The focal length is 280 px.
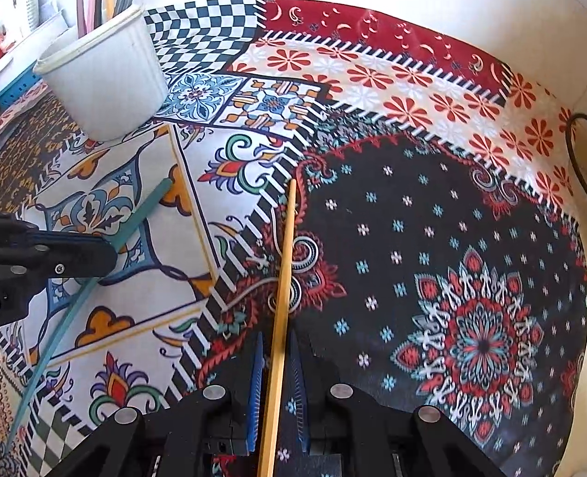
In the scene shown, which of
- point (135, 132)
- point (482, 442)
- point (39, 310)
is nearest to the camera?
point (482, 442)

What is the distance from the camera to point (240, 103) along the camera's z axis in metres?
0.195

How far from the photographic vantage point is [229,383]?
0.078 m

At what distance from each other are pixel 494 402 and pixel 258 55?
32.3 cm

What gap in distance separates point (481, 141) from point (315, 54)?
0.166 metres

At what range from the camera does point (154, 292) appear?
134 mm

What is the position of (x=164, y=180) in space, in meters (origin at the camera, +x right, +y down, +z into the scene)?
(-0.079, -0.037, 0.160)

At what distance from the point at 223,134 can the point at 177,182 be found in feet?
0.149

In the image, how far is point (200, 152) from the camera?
17.3cm

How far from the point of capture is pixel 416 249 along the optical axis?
0.145m

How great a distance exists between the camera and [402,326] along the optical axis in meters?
0.127

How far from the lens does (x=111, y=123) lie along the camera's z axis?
0.567 feet

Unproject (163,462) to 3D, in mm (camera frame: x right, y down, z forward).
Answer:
(-28, 49, 43)

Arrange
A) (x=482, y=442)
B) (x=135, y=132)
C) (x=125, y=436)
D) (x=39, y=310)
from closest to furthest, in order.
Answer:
(x=125, y=436) < (x=482, y=442) < (x=39, y=310) < (x=135, y=132)

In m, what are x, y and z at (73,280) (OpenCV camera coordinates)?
(-0.135, 0.022, 0.136)

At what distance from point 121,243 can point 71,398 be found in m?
0.099

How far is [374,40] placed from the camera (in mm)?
220

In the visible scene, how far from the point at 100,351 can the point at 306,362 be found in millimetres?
113

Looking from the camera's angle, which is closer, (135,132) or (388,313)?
(388,313)

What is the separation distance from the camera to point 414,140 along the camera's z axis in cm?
18.0

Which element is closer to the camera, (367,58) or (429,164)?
(429,164)

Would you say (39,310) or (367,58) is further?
(367,58)

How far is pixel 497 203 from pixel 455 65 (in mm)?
148
